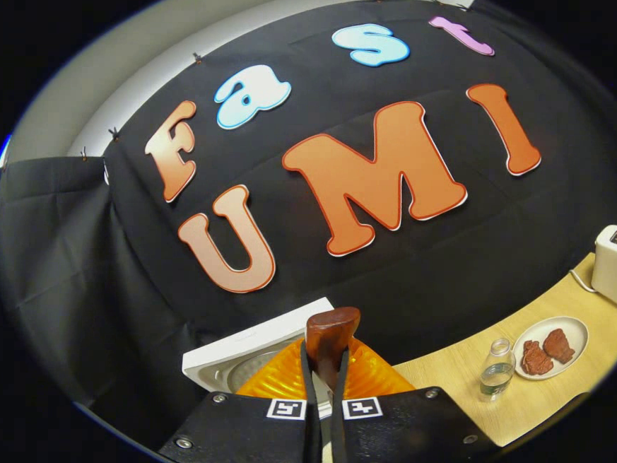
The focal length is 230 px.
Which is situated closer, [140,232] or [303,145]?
[303,145]

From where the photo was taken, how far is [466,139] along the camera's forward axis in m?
0.41

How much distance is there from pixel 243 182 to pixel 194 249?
1.034 feet

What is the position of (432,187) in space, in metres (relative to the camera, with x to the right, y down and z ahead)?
(0.289, -0.118, 0.458)

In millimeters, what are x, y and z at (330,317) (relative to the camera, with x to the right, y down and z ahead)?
(11, 51, 110)

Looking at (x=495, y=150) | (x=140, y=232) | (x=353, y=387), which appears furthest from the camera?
(x=140, y=232)

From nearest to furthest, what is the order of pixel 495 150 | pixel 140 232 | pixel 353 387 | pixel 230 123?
pixel 353 387, pixel 495 150, pixel 230 123, pixel 140 232

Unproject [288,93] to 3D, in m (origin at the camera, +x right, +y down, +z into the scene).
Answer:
(-0.061, -0.419, 0.495)

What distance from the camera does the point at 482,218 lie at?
440 millimetres

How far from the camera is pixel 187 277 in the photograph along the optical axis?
2.350ft

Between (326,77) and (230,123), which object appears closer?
(326,77)

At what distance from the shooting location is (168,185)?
2.118ft

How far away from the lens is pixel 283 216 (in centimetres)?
56.1

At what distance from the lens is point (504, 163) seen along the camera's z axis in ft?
1.28

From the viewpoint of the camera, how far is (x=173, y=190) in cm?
64.3

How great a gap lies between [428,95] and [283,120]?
0.39 m

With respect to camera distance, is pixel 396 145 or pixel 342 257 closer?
pixel 396 145

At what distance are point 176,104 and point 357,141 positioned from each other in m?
0.67

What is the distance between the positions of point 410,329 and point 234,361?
520mm

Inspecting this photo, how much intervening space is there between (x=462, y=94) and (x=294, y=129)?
0.47 m

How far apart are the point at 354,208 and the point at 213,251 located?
0.45m

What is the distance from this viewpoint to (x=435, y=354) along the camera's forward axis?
1.481ft

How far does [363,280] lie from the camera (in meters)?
0.55
